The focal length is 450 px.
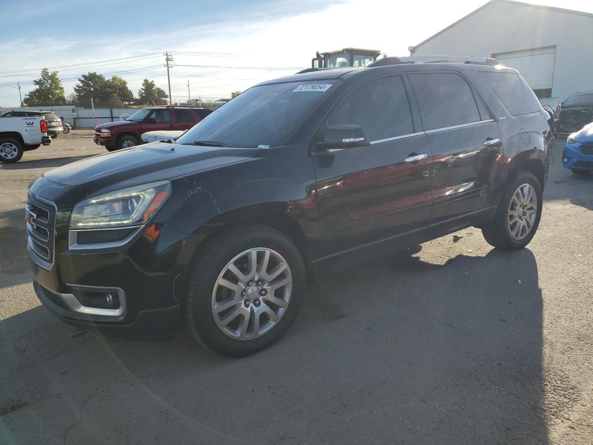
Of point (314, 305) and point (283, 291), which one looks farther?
point (314, 305)

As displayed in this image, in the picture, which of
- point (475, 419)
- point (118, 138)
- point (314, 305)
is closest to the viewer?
point (475, 419)

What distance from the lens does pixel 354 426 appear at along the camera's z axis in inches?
92.3

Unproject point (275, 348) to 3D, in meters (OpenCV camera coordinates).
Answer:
(-0.15, 0.87, 3.12)

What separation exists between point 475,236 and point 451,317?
241 cm

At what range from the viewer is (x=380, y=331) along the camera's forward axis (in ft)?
10.9

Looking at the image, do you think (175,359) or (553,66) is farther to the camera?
(553,66)

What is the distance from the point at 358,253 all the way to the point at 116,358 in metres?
1.90

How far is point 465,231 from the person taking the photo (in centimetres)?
591

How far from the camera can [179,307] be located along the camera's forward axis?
107 inches

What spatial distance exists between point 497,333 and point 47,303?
10.1 feet

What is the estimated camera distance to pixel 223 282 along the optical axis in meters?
2.79

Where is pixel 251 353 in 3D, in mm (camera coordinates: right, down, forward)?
(-299, 875, 3014)

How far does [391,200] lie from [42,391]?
272cm

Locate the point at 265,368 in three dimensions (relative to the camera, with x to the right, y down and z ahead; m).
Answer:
(-0.20, 0.94, 2.89)

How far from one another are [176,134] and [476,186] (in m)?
4.93

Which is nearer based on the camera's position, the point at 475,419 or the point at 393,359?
the point at 475,419

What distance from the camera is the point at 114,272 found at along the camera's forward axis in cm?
258

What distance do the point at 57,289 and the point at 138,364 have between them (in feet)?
2.33

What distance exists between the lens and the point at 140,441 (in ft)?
7.45

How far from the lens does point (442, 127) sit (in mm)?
3998

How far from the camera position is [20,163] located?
47.6ft

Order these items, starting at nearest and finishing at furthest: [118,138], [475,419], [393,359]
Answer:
[475,419] → [393,359] → [118,138]
